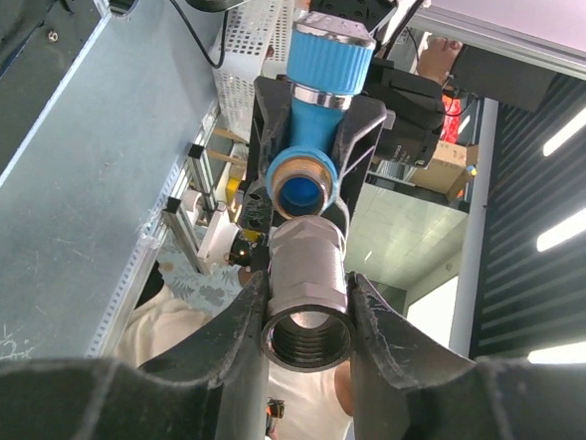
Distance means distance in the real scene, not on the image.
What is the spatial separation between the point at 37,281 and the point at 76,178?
12.0 cm

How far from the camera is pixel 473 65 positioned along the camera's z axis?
0.899 metres

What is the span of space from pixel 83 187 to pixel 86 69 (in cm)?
13.7

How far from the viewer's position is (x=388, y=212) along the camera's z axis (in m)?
4.555

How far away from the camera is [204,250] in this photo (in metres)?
1.065

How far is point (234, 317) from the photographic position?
99 mm

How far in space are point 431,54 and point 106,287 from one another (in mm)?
958

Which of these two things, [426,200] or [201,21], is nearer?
[201,21]

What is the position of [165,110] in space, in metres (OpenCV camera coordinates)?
(-0.200, -0.172, 0.687)

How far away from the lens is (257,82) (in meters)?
0.232

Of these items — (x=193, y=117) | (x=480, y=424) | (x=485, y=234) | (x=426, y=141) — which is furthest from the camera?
(x=485, y=234)

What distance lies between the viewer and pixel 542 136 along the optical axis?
3.850 m

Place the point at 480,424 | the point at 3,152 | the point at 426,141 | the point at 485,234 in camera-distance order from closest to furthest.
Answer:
the point at 480,424
the point at 426,141
the point at 3,152
the point at 485,234

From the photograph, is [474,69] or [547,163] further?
[547,163]

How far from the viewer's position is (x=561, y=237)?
304.5cm

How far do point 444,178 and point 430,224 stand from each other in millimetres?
506

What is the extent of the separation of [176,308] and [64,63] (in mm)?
767

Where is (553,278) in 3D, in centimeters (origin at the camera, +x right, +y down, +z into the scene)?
(193.2, 43.1, 304.3)

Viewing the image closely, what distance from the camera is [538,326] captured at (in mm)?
3049

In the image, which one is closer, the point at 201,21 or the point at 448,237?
the point at 201,21

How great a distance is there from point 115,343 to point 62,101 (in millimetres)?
472

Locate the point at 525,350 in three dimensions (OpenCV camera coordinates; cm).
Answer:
(176.3, 99.0, 311.3)

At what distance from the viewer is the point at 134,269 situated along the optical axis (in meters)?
0.745
